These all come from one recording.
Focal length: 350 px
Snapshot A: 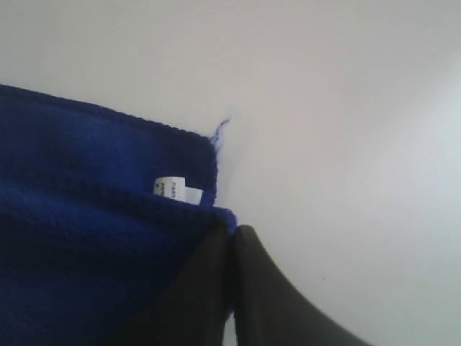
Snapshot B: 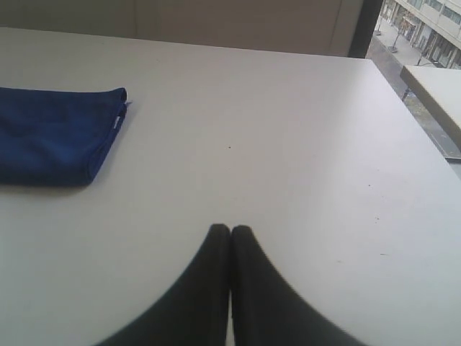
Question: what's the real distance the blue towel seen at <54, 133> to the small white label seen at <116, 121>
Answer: 72 mm

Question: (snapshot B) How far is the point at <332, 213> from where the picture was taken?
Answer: 355 mm

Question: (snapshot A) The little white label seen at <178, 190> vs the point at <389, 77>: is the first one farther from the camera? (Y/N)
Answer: N

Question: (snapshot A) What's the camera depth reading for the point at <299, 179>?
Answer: 162 mm

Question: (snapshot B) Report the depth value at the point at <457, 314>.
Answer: 277 mm

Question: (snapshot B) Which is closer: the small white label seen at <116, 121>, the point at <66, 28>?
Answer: the small white label seen at <116, 121>

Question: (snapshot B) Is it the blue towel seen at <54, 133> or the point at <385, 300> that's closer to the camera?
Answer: the point at <385, 300>

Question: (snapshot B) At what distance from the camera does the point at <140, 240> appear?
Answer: 311 mm

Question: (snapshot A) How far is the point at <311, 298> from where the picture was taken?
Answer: 140 mm

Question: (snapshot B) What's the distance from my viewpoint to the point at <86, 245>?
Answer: 303 mm

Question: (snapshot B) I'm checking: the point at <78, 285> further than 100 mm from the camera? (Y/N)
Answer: Y

